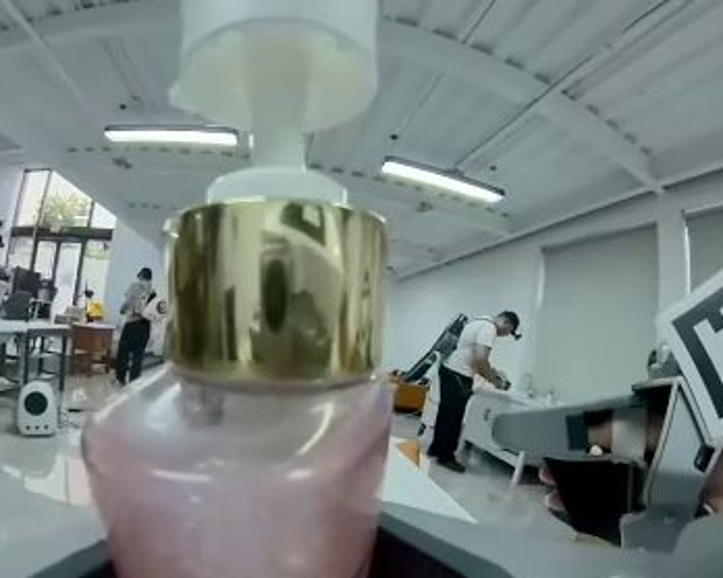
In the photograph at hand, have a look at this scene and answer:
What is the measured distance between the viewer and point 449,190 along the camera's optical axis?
3.929 meters

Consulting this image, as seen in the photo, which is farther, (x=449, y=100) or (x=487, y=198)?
(x=487, y=198)

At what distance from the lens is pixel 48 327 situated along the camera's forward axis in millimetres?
2236

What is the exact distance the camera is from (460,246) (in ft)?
18.481

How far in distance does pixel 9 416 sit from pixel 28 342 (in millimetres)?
793

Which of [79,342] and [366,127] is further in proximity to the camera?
[79,342]

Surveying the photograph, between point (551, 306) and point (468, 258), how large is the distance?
6.304 ft

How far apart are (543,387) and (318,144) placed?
3.737m

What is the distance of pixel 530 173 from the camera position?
3247mm

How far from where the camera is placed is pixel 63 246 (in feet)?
15.609

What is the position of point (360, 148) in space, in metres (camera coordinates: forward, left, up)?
(3.236, -0.035, 1.426)

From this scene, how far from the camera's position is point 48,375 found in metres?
2.428

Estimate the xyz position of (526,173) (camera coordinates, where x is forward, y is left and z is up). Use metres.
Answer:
(3.272, -1.722, 1.202)

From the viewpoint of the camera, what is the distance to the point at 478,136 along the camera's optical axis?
9.267ft

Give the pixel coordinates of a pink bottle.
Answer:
(250,535)

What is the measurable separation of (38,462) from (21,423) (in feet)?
1.566

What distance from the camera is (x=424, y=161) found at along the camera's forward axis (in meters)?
3.363

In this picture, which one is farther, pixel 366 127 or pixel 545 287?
pixel 545 287
